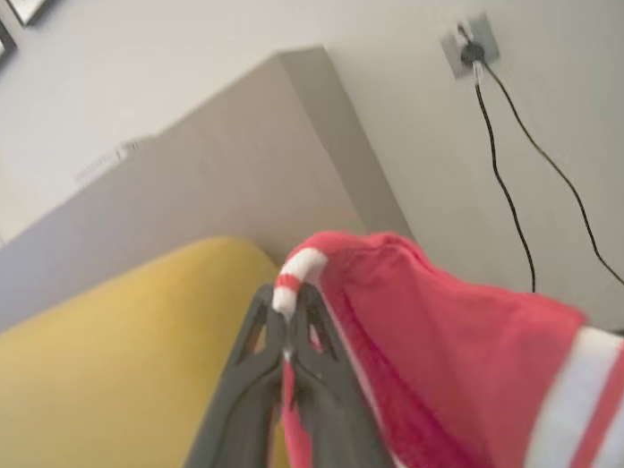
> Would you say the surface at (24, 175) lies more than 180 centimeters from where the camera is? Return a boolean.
false
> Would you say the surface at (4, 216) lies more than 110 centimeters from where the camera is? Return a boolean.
true
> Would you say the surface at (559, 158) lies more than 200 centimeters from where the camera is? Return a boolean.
false
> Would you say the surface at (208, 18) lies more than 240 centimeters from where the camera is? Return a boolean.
false
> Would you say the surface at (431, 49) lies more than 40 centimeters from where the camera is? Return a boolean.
true
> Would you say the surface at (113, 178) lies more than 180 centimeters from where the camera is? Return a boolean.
false
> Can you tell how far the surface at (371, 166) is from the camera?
It's roughly 95.2 centimeters from the lens.
